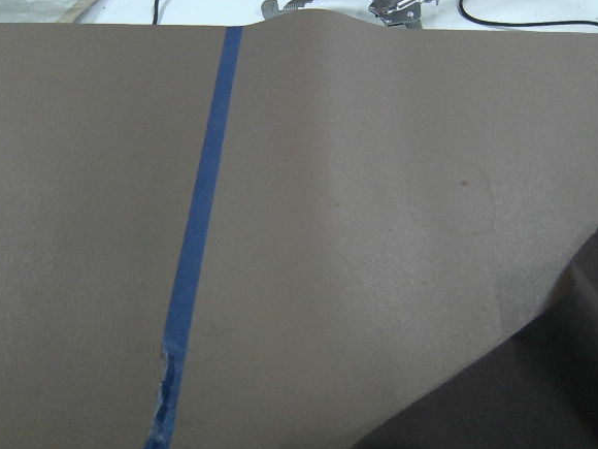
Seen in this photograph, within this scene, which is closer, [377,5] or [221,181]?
[221,181]

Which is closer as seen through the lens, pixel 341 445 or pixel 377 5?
pixel 341 445

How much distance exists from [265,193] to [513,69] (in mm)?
161

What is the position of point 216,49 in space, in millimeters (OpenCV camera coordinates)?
(-49, -103, 283)

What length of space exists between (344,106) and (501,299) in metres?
0.125

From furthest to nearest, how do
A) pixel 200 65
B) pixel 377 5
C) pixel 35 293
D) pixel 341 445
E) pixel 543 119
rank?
1. pixel 377 5
2. pixel 200 65
3. pixel 543 119
4. pixel 35 293
5. pixel 341 445

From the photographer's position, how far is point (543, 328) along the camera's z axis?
18.5 cm

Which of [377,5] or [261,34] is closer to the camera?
[261,34]

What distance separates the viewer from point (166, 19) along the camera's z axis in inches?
18.79

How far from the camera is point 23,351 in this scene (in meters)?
0.183

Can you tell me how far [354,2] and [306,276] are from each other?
372 millimetres

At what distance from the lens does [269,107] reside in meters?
0.255

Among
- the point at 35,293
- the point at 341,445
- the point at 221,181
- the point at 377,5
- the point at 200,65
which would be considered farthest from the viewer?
the point at 377,5

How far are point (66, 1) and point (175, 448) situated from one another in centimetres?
47.1

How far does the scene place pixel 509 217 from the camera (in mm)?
215

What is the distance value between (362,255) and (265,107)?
0.101 metres

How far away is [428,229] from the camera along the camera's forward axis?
0.695ft

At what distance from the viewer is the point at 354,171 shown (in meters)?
0.230

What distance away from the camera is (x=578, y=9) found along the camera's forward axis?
0.478 meters

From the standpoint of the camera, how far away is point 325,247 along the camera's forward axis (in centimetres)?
20.8

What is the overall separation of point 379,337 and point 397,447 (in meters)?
0.040

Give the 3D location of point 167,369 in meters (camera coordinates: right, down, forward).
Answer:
(-0.049, 0.054, 0.179)

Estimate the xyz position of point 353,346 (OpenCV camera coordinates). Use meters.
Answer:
(0.021, 0.047, 0.183)
